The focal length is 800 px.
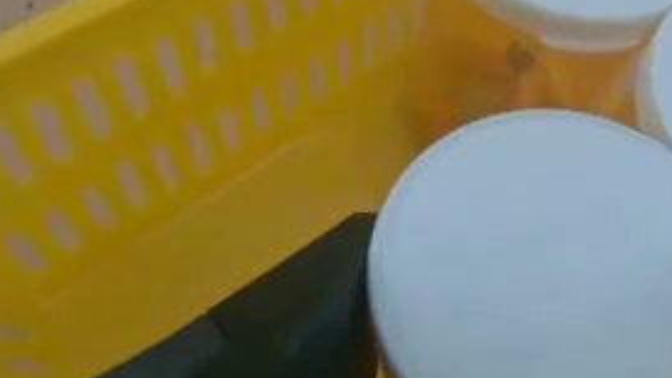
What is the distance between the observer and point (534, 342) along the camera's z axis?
0.092 m

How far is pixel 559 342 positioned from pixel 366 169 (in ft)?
0.292

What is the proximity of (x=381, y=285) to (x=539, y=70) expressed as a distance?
0.051 m

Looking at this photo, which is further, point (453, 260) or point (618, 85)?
point (618, 85)

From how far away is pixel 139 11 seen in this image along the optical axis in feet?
0.415

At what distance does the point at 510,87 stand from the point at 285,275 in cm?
6.3

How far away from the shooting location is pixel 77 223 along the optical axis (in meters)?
0.153

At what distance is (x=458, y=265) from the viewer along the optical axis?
97 mm

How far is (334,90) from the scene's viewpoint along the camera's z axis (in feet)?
0.564

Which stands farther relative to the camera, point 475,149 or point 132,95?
point 132,95

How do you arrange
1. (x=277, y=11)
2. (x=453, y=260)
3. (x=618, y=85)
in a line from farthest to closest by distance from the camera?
(x=277, y=11) > (x=618, y=85) > (x=453, y=260)

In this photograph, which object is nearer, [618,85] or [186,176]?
[618,85]

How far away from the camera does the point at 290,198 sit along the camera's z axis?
0.567ft

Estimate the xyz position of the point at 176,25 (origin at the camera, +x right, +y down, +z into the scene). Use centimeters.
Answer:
(-2.5, -2.7, 13.4)

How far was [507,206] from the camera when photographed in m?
0.100

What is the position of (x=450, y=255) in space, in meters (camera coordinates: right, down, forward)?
(0.014, 0.008, 0.098)

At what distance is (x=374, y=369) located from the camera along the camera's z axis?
10.2 cm

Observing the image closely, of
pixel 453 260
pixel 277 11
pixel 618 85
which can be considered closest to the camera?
pixel 453 260

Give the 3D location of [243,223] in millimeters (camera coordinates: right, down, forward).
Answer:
(-18, 7, 170)

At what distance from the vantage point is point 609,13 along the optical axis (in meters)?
0.116

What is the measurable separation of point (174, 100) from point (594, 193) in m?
0.078

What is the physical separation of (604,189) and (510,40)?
0.034 metres
